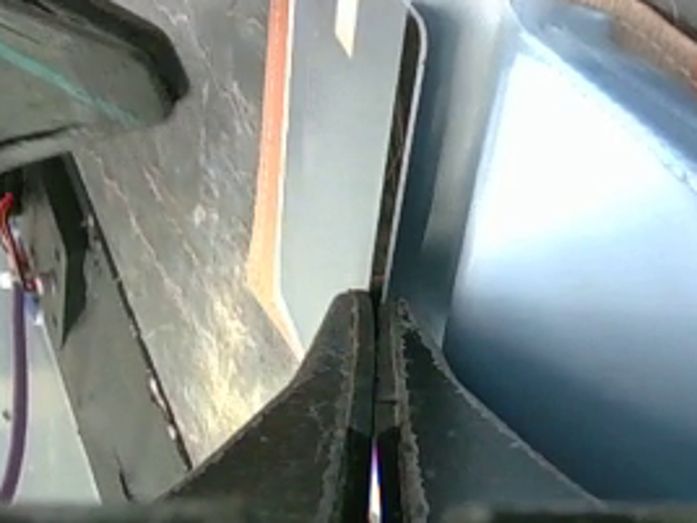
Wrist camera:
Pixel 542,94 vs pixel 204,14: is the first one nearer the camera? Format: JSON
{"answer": true}
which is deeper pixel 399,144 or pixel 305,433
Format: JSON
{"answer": "pixel 399,144"}
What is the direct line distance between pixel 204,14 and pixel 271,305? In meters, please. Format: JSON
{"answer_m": 0.070}
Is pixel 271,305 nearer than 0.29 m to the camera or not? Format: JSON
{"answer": true}
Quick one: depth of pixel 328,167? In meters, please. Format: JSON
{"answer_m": 0.164}
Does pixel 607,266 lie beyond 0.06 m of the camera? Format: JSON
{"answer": true}
